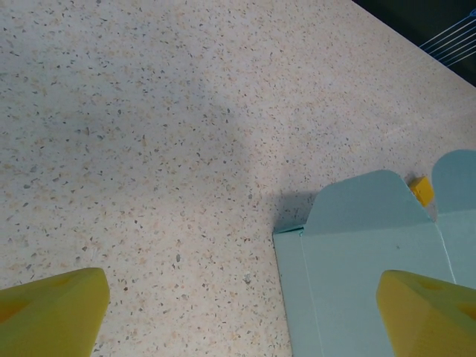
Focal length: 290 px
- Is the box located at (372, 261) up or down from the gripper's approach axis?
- Down
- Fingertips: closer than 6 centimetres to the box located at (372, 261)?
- No
